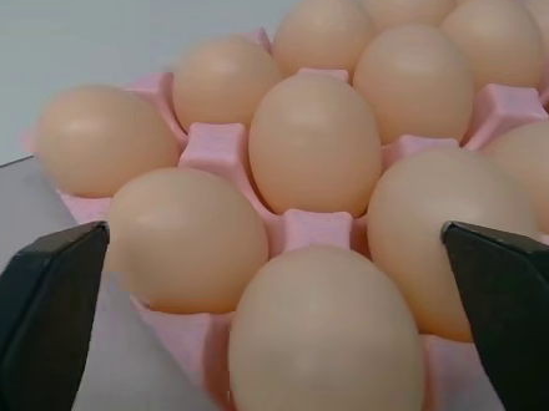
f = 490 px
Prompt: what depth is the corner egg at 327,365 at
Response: Around 3.4 in.

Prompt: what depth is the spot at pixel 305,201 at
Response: Around 5.3 in.

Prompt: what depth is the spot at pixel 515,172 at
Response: Around 5.5 in.

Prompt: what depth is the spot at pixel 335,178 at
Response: Around 5.3 in.

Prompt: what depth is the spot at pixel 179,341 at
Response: Around 4.3 in.

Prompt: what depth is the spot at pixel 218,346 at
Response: Around 4.4 in.

